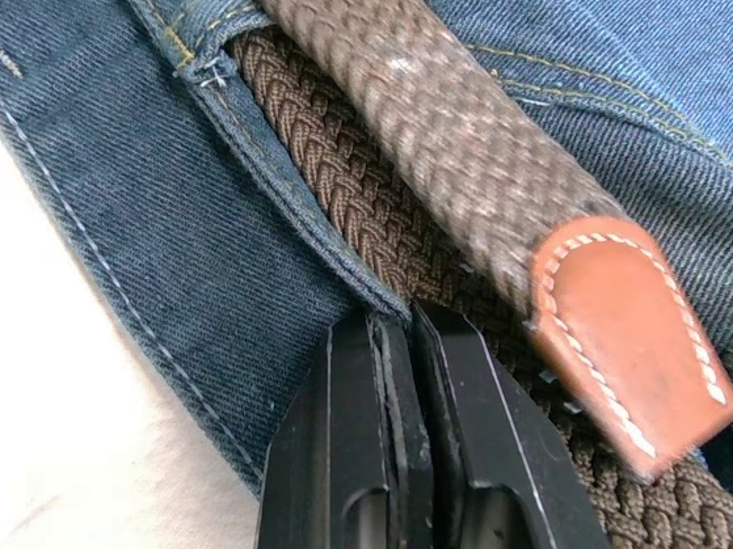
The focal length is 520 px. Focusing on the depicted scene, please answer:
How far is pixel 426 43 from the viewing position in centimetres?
9.7

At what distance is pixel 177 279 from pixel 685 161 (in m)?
0.100

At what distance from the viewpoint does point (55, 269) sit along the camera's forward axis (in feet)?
0.310

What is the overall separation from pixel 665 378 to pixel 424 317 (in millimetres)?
39

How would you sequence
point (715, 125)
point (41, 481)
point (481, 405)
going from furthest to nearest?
point (715, 125) > point (41, 481) > point (481, 405)

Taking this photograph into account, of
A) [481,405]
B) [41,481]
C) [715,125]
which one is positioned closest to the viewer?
[481,405]

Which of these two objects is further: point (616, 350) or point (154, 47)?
point (154, 47)

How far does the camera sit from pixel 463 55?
0.099 m

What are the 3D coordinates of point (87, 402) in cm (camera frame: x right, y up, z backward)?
(-4.9, -2.3, -9.0)

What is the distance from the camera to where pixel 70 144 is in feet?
0.318

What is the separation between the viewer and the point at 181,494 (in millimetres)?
89

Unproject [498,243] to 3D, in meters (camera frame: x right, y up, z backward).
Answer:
(0.021, 0.005, -0.084)

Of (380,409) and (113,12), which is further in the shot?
(113,12)

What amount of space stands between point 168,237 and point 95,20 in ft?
0.161

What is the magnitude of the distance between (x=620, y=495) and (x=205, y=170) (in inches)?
3.60

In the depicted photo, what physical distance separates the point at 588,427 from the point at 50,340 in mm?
95

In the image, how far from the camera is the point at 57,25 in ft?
0.336

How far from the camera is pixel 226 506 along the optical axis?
8.9 cm

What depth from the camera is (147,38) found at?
0.103 m

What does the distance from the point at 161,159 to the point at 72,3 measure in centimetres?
3.9

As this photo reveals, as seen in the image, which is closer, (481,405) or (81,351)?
(481,405)

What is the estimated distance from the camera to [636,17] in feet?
0.420

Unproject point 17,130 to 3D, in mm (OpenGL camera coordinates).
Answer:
(-66, 27, -97)
